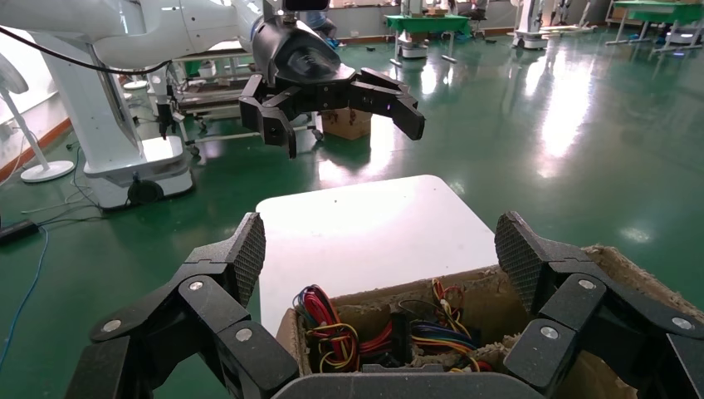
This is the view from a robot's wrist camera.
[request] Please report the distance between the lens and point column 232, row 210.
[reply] Approx. 6.8 feet.
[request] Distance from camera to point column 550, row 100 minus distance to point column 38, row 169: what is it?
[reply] Approx. 2.3 feet.
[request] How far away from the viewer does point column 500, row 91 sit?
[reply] Approx. 11.5 feet.
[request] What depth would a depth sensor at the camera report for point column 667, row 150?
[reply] Approx. 7.8 feet.
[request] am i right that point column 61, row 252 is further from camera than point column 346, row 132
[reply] No.
